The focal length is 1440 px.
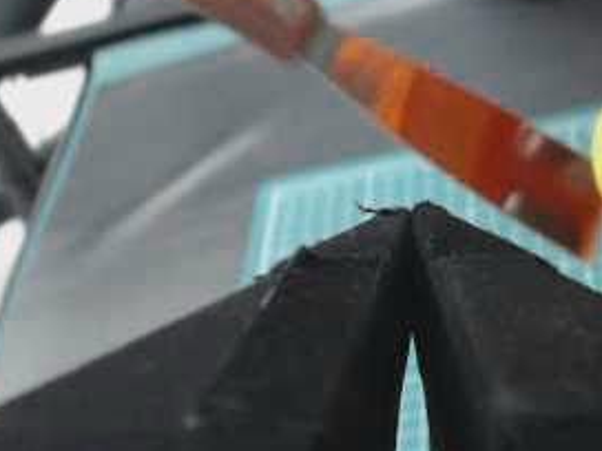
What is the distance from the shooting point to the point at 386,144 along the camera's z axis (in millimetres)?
661

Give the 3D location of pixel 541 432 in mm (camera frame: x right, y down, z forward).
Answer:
(13, 11, 75)

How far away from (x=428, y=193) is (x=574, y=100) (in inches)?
3.18

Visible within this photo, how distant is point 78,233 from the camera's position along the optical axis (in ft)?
2.256

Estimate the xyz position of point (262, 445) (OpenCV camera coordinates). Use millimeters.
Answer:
(-2, 12, 76)

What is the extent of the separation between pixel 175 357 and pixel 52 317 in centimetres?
56.4

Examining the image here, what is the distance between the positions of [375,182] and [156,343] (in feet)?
1.796

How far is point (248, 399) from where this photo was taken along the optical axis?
84mm

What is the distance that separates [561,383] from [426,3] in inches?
26.52

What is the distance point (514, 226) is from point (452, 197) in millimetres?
39

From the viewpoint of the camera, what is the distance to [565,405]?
0.079 meters

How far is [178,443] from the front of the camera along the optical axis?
0.250ft

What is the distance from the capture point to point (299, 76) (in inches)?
28.77

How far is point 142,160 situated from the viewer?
0.718m

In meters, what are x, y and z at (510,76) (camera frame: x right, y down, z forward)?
(0.098, -0.070, 0.670)

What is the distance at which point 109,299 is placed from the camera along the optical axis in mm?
640

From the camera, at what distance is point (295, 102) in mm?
712
